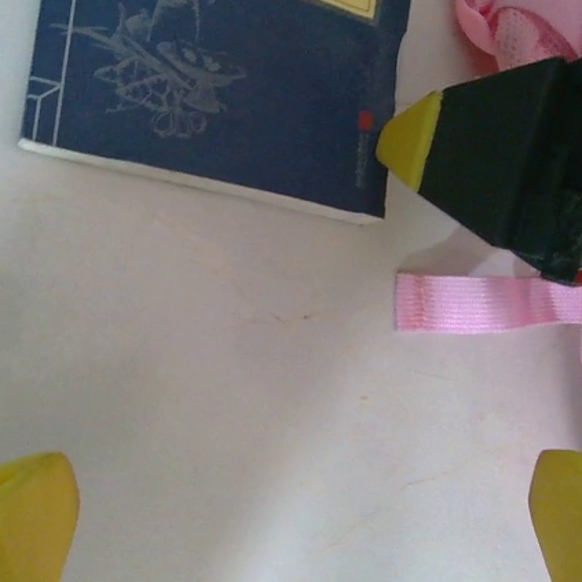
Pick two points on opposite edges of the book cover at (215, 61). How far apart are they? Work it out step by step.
Actual size ≈ 13.4 cm
Edges: (36, 39), (395, 85)
Apparent size = √((395 - 36)² + (85 - 39)²) = 362 px
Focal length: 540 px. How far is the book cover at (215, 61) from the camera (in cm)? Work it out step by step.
Depth = focal length × actual size / apparent size = 540 × 13.4 / 362 = 20.0 cm
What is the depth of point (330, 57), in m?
0.211
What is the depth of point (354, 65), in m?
0.215
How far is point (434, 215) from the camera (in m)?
0.247
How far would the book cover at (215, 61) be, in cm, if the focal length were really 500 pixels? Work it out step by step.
Depth = focal length × actual size / apparent size = 500 × 13.4 / 362 = 18.5 cm
